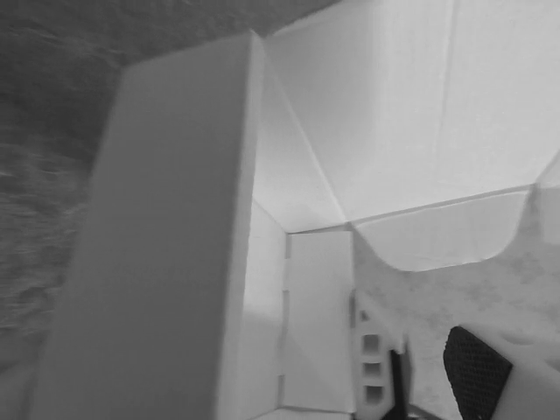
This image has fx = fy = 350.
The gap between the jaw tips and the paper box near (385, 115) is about 92 millimeters.
